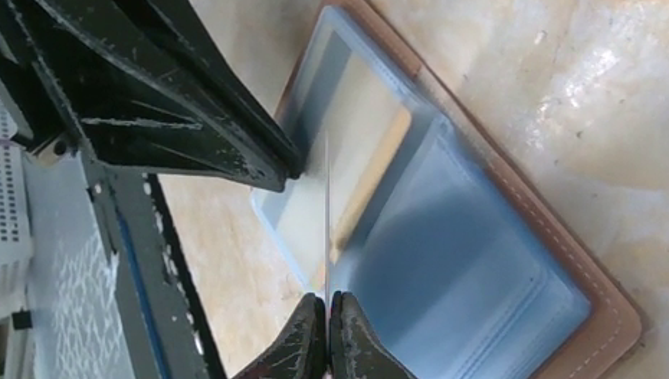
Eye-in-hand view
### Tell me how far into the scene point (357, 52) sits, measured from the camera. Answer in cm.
I'd estimate 20.3 cm.

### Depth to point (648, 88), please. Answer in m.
Looks like 0.135 m.

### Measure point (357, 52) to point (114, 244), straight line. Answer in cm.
approx 34.3 cm

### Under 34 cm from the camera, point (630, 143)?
yes

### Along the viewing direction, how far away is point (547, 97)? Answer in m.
Somewhere near 0.157 m.

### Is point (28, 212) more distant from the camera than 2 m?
no

